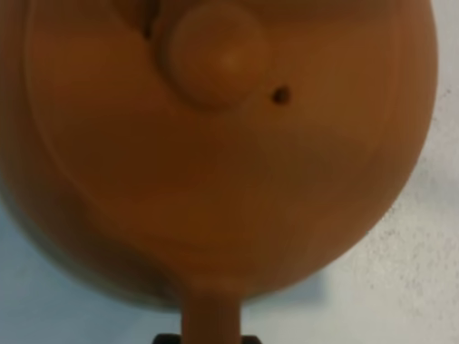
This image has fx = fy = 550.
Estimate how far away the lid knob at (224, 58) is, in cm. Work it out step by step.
Real size ≈ 1.9 cm
Edge pixels: (177, 23), (256, 83)
Size in pixels = √((256 - 177)² + (83 - 23)²) = 99 px
Depth = focal length × real size / size in pixels = 550 × 1.9 / 99 = 10.6 cm
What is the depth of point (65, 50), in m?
0.104
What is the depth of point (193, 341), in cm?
9.7
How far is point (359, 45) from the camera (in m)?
0.112
